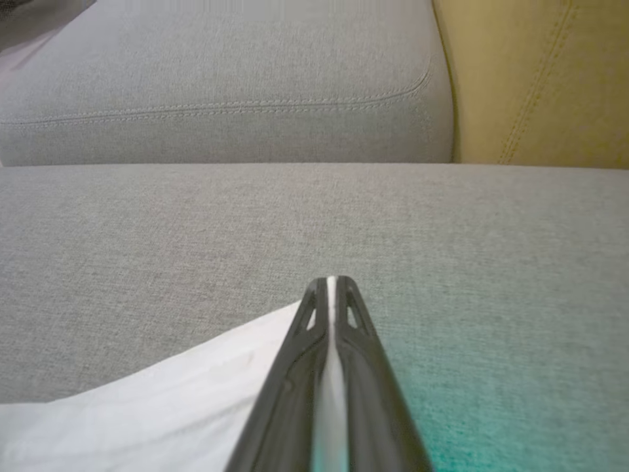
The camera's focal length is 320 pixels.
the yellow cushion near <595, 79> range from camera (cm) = 21.4
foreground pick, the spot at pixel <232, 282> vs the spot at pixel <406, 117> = spot at pixel <232, 282>
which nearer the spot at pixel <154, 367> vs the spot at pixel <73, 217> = spot at pixel <154, 367>
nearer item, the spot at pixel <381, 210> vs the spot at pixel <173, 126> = spot at pixel <381, 210>
